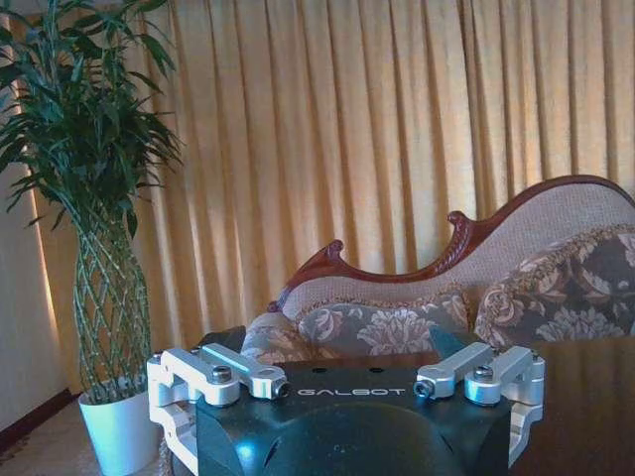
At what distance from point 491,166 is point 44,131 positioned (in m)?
2.209

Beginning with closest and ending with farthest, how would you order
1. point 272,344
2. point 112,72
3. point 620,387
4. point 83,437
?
point 620,387
point 272,344
point 112,72
point 83,437

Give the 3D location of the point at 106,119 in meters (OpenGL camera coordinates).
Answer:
(-0.886, 0.514, -1.614)

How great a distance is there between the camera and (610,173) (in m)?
2.222

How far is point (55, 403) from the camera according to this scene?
2337 mm

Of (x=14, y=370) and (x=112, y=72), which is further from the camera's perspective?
(x=14, y=370)

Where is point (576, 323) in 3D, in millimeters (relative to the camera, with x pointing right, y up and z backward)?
(945, -298, -1424)

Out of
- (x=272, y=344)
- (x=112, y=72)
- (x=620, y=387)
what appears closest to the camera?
(x=620, y=387)

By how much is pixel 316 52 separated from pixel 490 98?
1.037 metres

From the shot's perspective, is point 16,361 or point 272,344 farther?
point 16,361

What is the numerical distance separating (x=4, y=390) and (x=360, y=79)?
2563 millimetres

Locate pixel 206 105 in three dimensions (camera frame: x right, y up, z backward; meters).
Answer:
(-0.663, 0.808, -2.290)

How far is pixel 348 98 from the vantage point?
224.6 cm

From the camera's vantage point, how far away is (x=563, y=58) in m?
2.205

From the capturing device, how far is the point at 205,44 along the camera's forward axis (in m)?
2.259

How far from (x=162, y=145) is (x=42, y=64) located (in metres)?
0.552

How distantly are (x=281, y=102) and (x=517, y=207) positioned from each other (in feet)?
4.571

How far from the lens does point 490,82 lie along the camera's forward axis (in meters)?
2.219

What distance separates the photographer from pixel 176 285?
7.810 feet

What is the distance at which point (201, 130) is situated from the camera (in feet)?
7.559

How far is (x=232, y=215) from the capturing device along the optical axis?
7.692 ft

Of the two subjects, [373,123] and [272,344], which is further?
[373,123]

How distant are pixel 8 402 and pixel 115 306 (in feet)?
3.085
